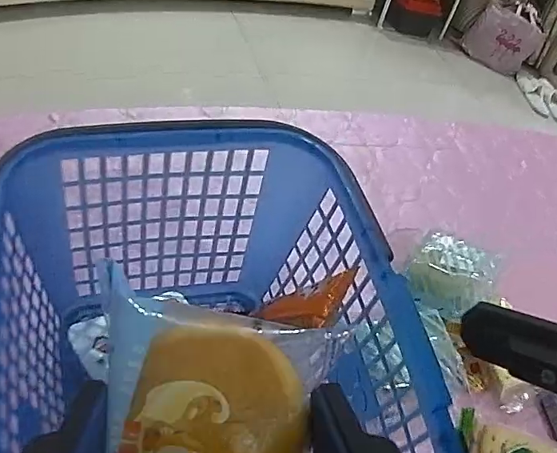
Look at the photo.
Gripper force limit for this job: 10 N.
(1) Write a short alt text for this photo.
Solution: A gripper holds a clear-wrapped round brown item over a blue plastic basket.
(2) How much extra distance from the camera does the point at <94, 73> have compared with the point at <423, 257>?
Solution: by 75.6 cm
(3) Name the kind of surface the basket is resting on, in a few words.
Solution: A pink mat or sheet
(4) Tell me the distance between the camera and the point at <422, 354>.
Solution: I'd estimate 17.5 cm.
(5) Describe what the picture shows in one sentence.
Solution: A round brown food item in clear packaging is held at a blue lattice basket, with other packaged items inside it and on the floor to the right.
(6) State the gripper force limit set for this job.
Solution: The gripper force limit is 10 N.
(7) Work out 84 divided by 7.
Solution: It's 12
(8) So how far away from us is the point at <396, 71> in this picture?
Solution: About 144.3 cm from the camera.
